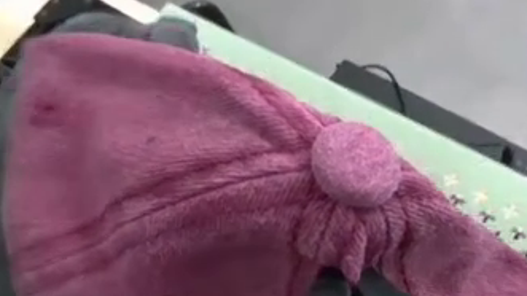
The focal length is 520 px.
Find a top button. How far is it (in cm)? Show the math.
Pixel: (354, 158)
Edges: (311, 164), (400, 164)
Size in pixels = 400 - 311 = 89 px
Real size ≈ 1.9 cm
Depth = focal length * real size / size in pixels = 520 * 1.9 / 89 = 11.1 cm
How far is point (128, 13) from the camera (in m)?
0.563
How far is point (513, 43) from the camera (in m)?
1.401
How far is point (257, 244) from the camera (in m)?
0.114
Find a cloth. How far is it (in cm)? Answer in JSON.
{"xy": [195, 190], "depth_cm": 11.3}
